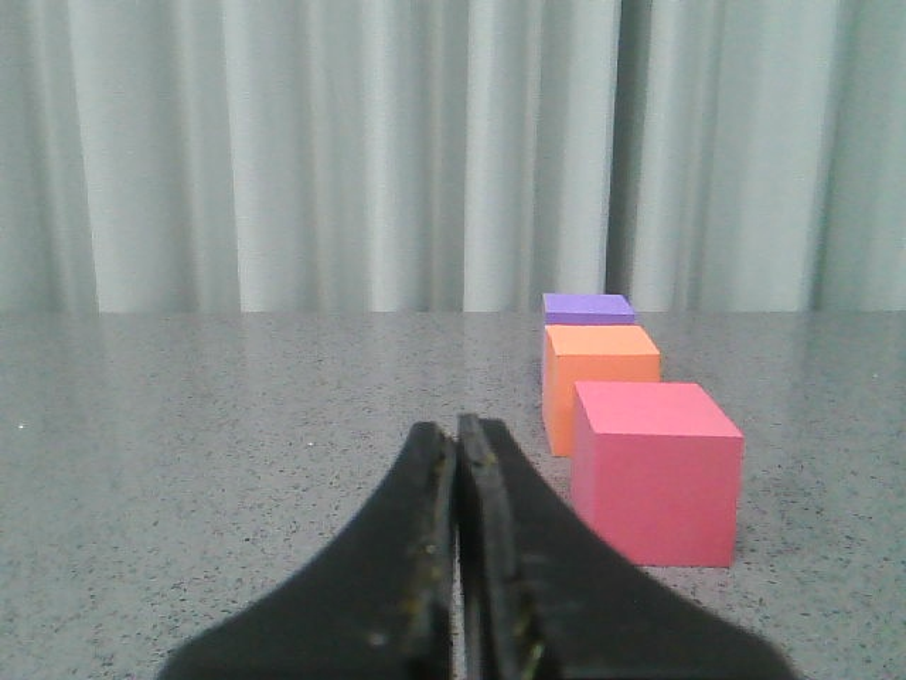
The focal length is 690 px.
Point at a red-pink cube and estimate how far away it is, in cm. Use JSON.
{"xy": [658, 449], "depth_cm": 28.6}
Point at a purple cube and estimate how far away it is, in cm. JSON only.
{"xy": [564, 310], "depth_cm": 48.5}
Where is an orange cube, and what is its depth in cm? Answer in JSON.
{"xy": [581, 353], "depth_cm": 38.8}
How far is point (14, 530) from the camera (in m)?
0.325
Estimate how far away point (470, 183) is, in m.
0.698
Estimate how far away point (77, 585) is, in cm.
28.5
